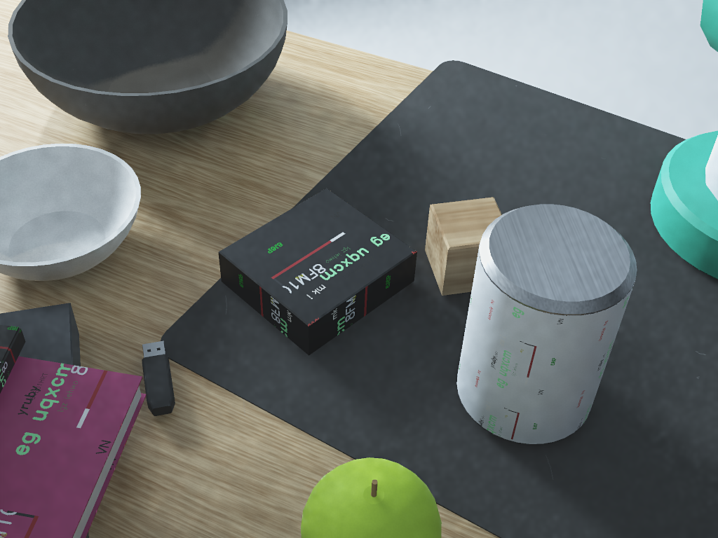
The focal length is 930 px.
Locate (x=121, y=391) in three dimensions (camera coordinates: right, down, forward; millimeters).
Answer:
(-116, 60, 454)

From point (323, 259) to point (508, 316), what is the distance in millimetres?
151

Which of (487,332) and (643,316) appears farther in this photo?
(643,316)

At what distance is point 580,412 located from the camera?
47.7cm

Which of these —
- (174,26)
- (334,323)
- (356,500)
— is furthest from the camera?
(174,26)

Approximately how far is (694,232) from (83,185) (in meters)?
0.388

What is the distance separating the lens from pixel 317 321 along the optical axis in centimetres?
51.4

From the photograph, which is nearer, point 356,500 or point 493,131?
point 356,500

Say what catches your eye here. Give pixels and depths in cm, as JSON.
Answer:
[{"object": "bowl", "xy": [148, 57], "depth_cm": 73.2}]

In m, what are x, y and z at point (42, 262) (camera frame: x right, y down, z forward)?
(-0.178, -0.004, 0.521)

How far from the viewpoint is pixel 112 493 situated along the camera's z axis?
0.463 metres

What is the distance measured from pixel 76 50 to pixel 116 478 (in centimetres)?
37.6

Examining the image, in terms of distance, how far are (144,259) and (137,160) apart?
0.332 ft

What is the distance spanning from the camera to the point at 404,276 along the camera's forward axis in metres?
0.559

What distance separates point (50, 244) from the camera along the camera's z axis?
1.908 feet

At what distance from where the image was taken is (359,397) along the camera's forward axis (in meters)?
0.508

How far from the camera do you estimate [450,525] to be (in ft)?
1.496

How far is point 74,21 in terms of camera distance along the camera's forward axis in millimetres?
713
